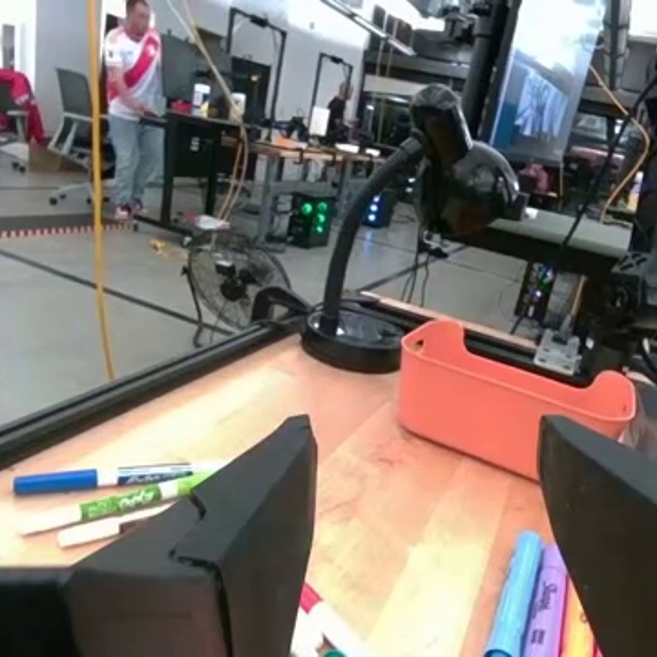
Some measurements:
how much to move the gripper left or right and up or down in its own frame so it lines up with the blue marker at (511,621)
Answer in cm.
To center the blue marker at (511,621) on the tool axis, the gripper moves 7 cm right and 20 cm down.

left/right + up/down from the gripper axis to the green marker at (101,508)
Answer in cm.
To center the green marker at (101,508) on the tool axis, the gripper moves 17 cm left and 16 cm down.

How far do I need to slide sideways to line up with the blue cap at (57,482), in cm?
Roughly 20 cm left for the blue cap at (57,482).

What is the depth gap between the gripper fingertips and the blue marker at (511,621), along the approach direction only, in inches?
About 6 in, forward only.

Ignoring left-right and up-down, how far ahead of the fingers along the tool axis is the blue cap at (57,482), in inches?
The blue cap at (57,482) is 8 in ahead.

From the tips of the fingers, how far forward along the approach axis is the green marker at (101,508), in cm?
Something like 20 cm.

